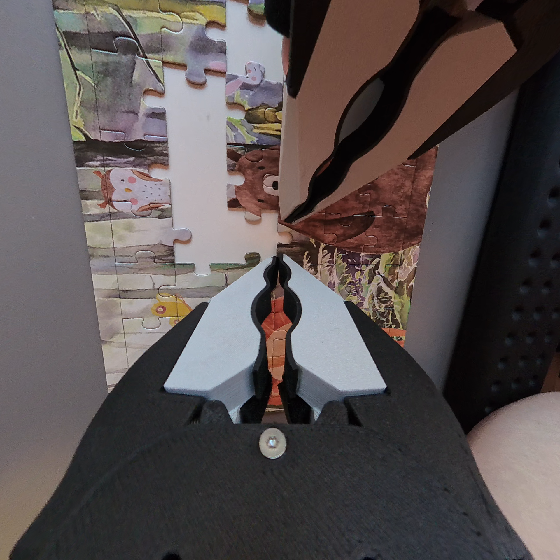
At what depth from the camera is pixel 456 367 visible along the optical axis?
205mm

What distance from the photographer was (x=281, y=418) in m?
0.185

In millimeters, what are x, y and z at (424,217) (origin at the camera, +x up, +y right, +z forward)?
(45, 105, 171)

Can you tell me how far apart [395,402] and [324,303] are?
4.2 cm

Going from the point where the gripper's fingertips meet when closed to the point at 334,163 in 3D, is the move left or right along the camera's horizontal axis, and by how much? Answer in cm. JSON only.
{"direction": "right", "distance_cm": 2.6}

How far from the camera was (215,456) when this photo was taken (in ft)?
0.158

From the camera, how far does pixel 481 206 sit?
0.180m

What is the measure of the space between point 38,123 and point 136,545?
0.169 metres

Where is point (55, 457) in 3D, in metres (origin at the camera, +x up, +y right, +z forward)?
(-0.116, -0.146, 0.153)

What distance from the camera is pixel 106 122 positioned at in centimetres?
11.9

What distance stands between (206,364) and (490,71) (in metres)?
0.134

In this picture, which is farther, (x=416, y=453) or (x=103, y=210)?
(x=103, y=210)

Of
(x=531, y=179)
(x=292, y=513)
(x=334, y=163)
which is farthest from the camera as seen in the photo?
(x=531, y=179)

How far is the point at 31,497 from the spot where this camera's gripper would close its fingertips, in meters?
0.229

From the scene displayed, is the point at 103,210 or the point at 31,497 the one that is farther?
the point at 31,497

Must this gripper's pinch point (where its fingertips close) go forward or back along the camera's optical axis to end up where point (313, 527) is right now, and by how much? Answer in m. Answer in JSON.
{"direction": "back", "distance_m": 0.113}

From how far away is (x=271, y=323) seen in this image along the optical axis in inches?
6.46

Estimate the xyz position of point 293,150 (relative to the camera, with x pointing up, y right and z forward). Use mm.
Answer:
(53, 6, 97)

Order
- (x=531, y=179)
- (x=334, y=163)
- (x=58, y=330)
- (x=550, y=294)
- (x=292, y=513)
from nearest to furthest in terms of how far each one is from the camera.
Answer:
1. (x=292, y=513)
2. (x=334, y=163)
3. (x=58, y=330)
4. (x=531, y=179)
5. (x=550, y=294)

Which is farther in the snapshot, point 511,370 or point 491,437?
point 511,370

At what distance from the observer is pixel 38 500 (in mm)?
158

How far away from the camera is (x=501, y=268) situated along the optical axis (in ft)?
0.586

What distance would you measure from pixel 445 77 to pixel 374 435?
0.367ft

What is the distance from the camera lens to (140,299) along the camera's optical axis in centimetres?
14.2

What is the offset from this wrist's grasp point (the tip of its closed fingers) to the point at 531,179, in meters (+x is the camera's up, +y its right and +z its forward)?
(0.055, 0.175, 0.011)

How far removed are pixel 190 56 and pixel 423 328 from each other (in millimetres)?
238

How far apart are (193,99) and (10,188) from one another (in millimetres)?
102
